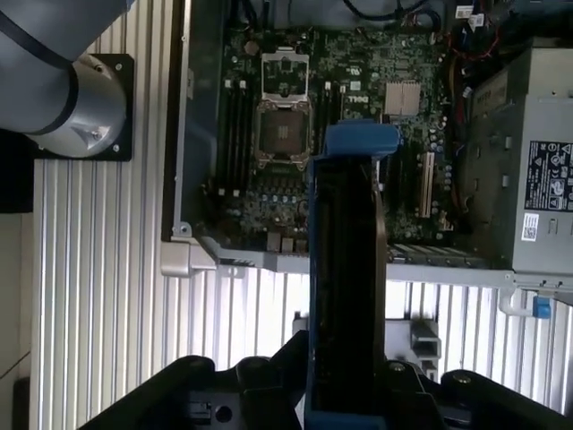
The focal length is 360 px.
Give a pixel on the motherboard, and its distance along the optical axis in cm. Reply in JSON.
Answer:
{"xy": [287, 134], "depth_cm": 47.7}

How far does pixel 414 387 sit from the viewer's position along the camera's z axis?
0.10m

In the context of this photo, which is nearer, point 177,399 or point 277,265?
point 177,399

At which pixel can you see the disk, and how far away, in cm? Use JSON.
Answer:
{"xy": [345, 270], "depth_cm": 11.6}

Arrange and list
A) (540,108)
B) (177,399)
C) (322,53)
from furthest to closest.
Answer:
(322,53), (540,108), (177,399)

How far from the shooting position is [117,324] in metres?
0.53

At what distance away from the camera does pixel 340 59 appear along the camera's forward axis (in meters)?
0.47

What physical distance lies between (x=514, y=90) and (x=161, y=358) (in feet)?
1.83

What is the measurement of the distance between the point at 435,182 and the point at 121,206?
440 mm

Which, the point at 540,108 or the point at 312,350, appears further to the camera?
the point at 540,108

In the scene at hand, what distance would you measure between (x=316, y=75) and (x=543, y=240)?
32.5 centimetres

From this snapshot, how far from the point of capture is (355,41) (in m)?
0.47

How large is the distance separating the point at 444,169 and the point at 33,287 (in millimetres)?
608

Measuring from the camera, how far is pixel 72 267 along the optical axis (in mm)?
523

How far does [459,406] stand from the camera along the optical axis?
10.7 centimetres

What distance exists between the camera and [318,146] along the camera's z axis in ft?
1.56

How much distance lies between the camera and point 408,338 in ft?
1.62

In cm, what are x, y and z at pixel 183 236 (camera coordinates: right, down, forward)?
(-9.8, 1.5, 33.8)

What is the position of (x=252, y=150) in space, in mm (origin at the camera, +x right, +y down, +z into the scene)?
(-45, -94, 478)
